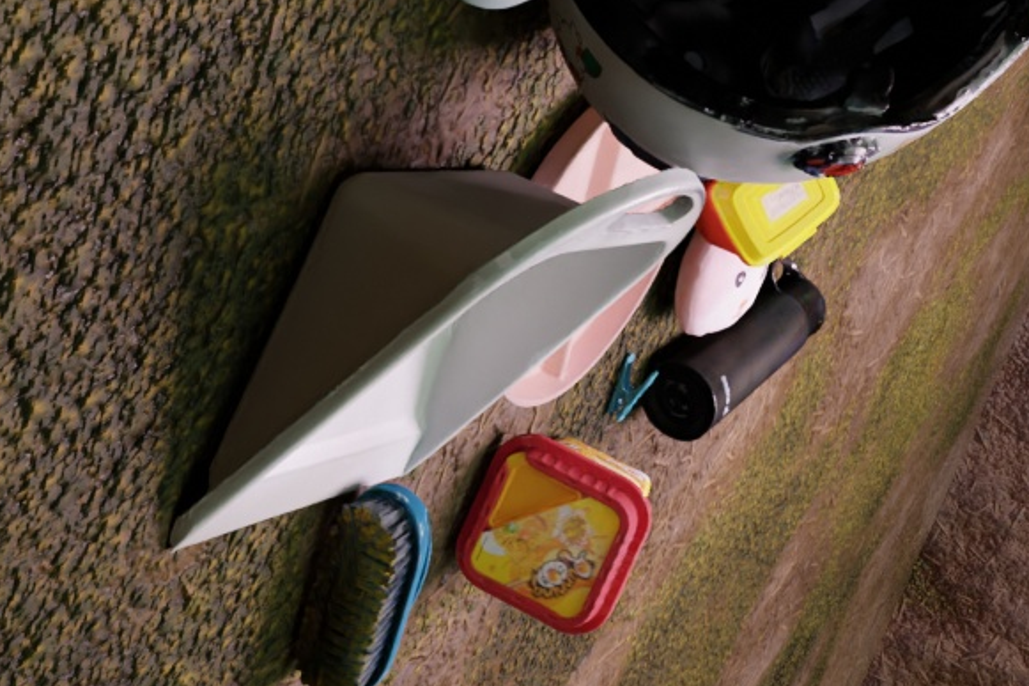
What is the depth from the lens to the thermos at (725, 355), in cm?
138.1
